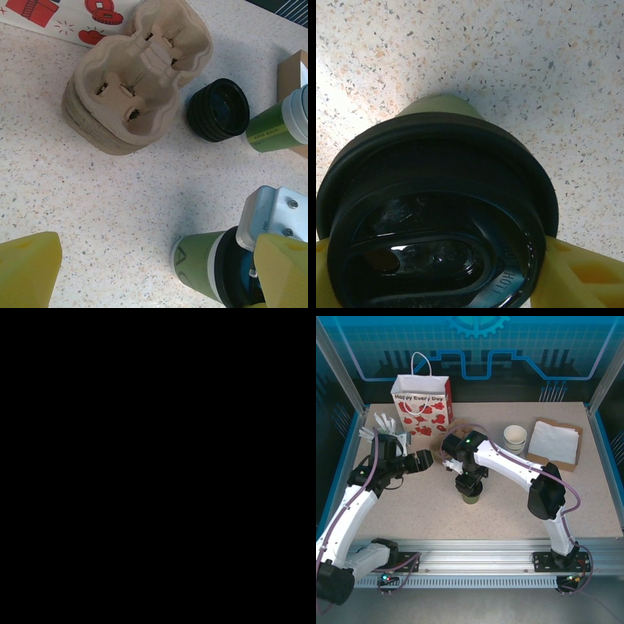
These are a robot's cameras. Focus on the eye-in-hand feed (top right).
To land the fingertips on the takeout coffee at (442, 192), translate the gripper 0.0 cm to the right, 3.1 cm up and 0.8 cm back.
